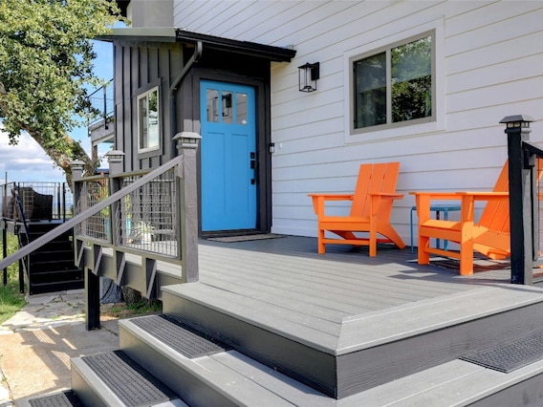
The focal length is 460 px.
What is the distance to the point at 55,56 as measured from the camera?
956 centimetres

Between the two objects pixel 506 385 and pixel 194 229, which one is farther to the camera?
pixel 194 229

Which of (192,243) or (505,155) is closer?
(192,243)

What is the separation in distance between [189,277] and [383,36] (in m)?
3.51

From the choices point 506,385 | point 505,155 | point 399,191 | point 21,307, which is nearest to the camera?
point 506,385

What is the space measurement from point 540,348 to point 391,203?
237cm

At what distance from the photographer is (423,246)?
358 centimetres

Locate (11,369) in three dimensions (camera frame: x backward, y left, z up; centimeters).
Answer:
(-398, 225, -144)

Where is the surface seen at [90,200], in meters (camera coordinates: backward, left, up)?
(-4.95, 1.95, 0.04)

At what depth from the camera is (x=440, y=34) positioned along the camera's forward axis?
4447 millimetres

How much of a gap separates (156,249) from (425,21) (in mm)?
3432

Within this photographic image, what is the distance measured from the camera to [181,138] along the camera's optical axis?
9.81 feet

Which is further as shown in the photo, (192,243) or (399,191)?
(399,191)

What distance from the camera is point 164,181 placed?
3352mm

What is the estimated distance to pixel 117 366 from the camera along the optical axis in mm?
2648

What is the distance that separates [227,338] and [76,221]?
3.77 ft

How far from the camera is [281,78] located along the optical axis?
6511 mm

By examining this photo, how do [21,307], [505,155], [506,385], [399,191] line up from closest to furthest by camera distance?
[506,385] → [505,155] → [399,191] → [21,307]

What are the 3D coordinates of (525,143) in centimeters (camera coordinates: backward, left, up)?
(-263, -147, 35)

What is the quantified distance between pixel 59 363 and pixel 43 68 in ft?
21.6

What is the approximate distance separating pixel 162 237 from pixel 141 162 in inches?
148

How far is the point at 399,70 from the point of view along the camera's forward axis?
486cm

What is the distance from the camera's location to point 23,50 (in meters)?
8.67
